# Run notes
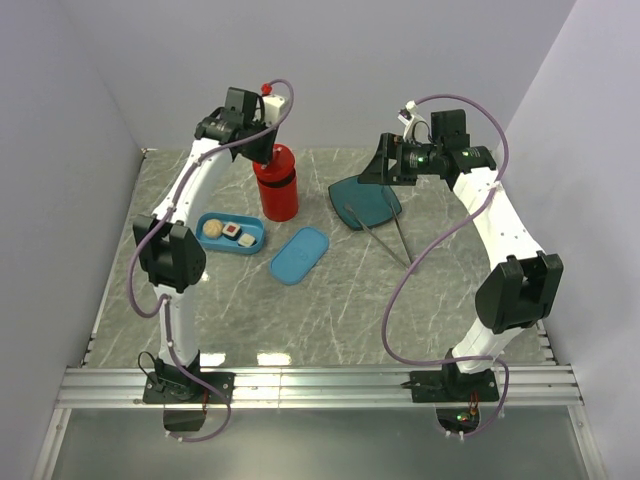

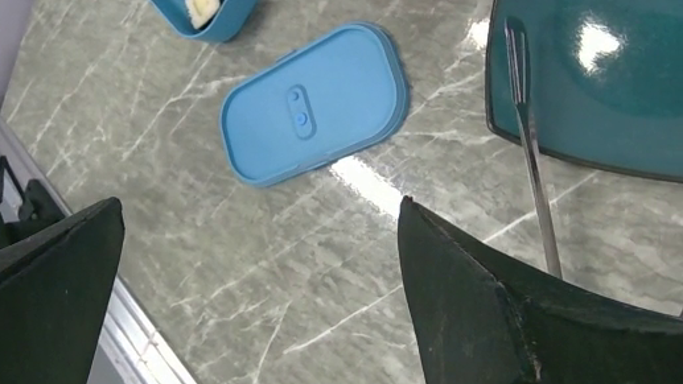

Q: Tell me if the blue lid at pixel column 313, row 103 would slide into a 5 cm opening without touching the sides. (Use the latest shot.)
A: nope
